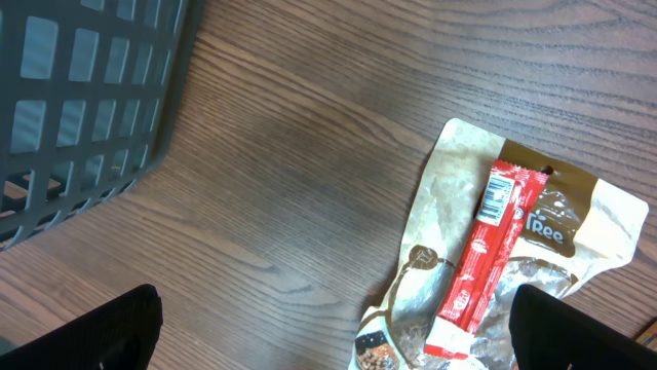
### Which way to the red stick pack from the tool tip, left or right?
right

